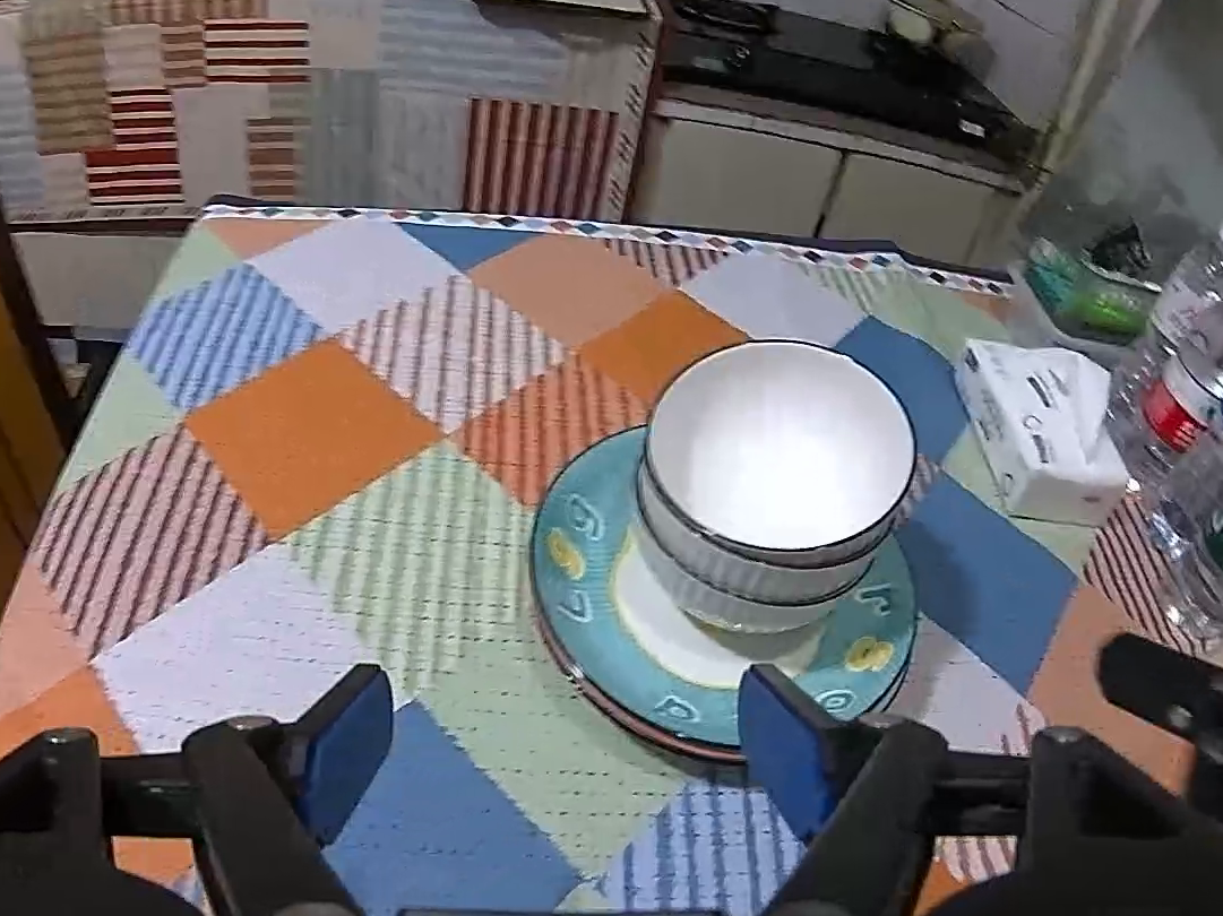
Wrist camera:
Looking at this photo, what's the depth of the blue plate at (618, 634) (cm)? About 39.9 cm.
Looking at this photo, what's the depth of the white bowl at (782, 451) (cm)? About 34.8 cm.
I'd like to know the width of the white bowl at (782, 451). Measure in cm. About 11.3 cm.
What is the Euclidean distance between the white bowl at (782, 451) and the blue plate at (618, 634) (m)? About 0.119 m.
